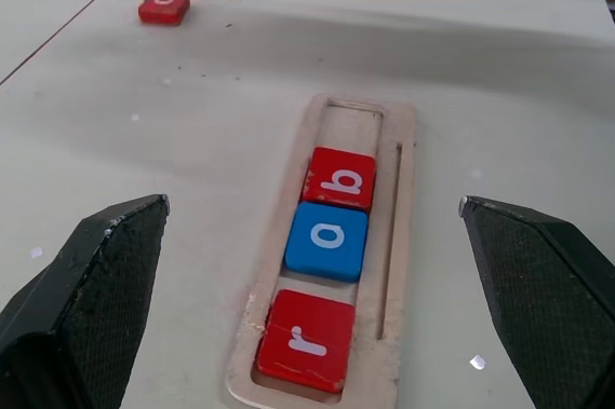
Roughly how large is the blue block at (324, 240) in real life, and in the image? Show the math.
Real span ~ 3.1 cm
Edges: (290, 234), (363, 248)
Span in the image = sqrt((363 - 290)**2 + (248 - 234)**2) = 74 px
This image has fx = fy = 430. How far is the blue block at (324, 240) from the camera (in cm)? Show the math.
Distance = focal length * real span / span in the image = 430 * 3.1 / 74 = 18.0 cm
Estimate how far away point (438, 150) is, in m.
0.221
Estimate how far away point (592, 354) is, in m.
0.062
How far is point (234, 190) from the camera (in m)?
0.199
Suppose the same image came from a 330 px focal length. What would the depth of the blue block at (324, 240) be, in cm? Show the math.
Distance = focal length * real span / span in the image = 330 * 3.1 / 74 = 13.8 cm
